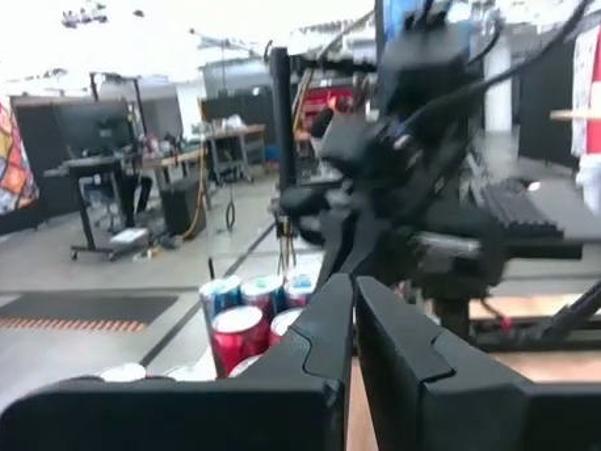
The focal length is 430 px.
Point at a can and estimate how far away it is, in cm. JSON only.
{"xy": [239, 325], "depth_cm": 44.7}
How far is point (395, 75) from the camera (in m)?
0.304
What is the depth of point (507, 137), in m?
5.514
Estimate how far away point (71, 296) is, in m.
3.295
